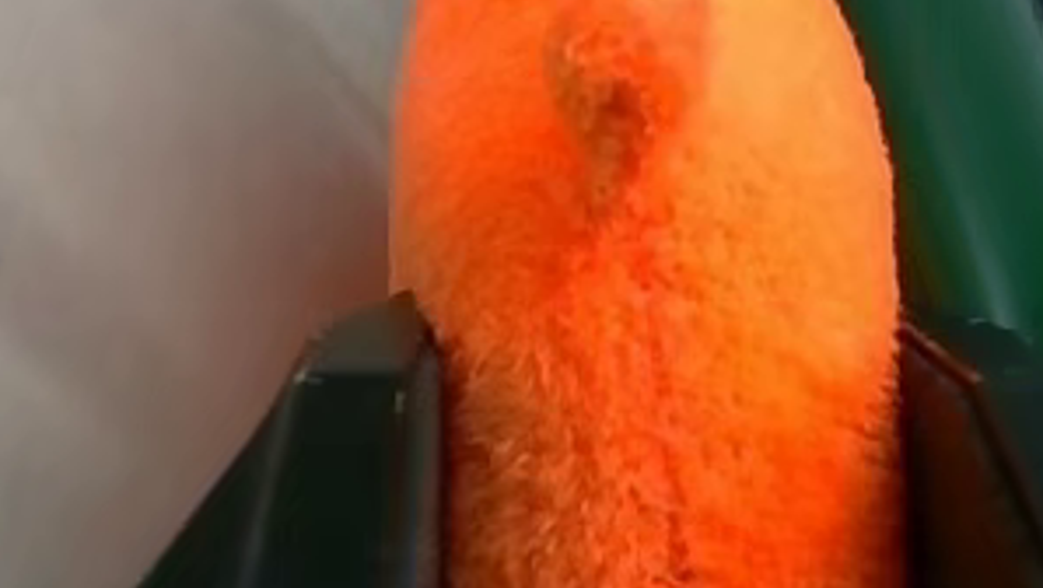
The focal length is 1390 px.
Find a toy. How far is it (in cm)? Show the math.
Position in the image: (642, 425)
Edge pixels: (447, 428), (898, 406)
Apparent size = √((898 − 447)² + (428 − 406)²) = 452 px
Real size ≈ 2.7 cm
Distance from the camera = focal length × real size ÷ apparent size = 1390 × 2.7 ÷ 452 = 8.3 cm
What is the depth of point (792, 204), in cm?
8.4
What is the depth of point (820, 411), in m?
0.081
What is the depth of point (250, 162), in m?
0.132
